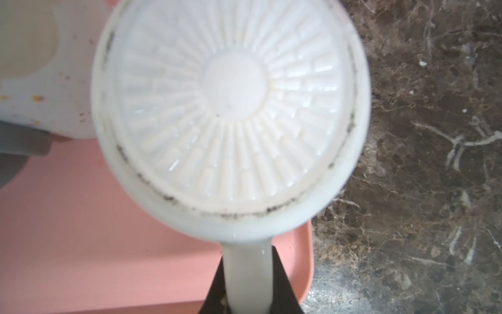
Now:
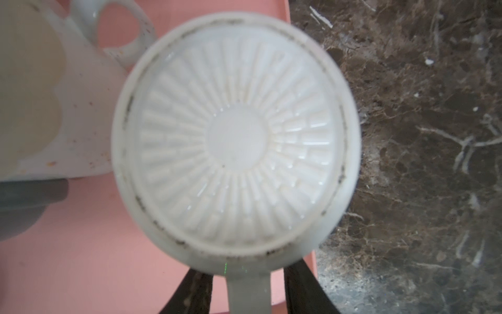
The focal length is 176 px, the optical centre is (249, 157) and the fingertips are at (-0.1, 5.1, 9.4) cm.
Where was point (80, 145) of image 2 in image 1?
[72, 84]
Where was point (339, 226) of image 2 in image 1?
[336, 213]
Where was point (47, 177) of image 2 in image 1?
[30, 121]
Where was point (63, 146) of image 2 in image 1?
[52, 79]
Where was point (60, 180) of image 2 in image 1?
[43, 132]
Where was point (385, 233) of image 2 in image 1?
[381, 224]
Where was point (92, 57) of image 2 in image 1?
out of view
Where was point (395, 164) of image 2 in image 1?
[391, 156]
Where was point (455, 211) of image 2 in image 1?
[448, 207]
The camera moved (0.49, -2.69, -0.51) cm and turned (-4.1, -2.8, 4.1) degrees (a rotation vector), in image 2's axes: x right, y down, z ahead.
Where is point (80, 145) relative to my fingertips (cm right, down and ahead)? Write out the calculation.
Match in image 1: (72, 84)
Lens distortion: small
With the camera's turn undone = (72, 84) rotated by (4.1, 2.8, -4.1) degrees = (79, 85)
Disparity in y = 85 - 145 = -60 px
Pixels from centre = 85 - 157 = -72 px
Depth = (focal length × move down - pixels from centre × move ahead) / disparity = (176 × (-2.69) - (-72) × (-0.51)) / (-60) = (-473.44 - 36.72) / (-60) = -510.16 / (-60) = 8.5 cm
Right of the camera = (x - centre x) × depth / focal length = (80 - 249) × 8.5 / 176 = -8.2 cm
Down from the camera = (y - centre y) × depth / focal length = (145 - 157) × 8.5 / 176 = -0.6 cm
Offset = (right, down, depth) - fingertips = (-8.2, -0.6, 8.5) - (-0.1, 5.1, 9.4) = (-8.1, -5.7, -0.9) cm
If I closed now, would that point be between the fingertips? no
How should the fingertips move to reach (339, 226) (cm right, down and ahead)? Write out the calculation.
Match in image 1: (336, 213)
Lens distortion: small
With the camera's turn undone = (336, 213) rotated by (4.1, 2.8, -4.1) degrees = (349, 194)
Disparity in y = 194 - 226 = -32 px
Pixels from centre = 194 - 157 = 37 px
Depth = (focal length × move down - pixels from centre × move ahead) / disparity = (176 × (-2.69) - 37 × (-0.51)) / (-32) = (-473.44 - (-18.87)) / (-32) = -454.57 / (-32) = 14.2 cm
Right of the camera ≈ 7.3 cm
Down from the camera ≈ 5.3 cm
Offset = (right, down, depth) - fingertips = (7.3, 5.3, 14.2) - (-0.1, 5.1, 9.4) = (7.4, 0.2, 4.8) cm
If I closed now, would that point be between the fingertips? no
